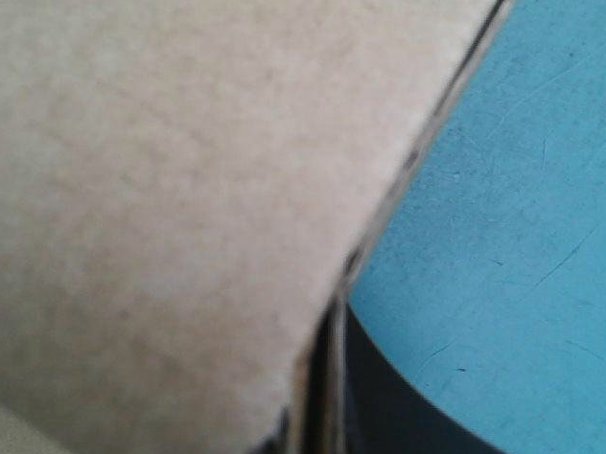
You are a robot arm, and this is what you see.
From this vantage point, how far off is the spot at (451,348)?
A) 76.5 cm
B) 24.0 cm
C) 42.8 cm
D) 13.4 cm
B)
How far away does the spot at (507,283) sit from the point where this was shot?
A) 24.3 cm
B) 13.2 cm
A)
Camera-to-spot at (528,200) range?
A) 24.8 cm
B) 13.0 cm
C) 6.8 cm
A)
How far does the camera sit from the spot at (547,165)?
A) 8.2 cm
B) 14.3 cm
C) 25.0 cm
C)
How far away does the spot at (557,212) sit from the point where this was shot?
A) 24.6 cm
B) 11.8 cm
A)
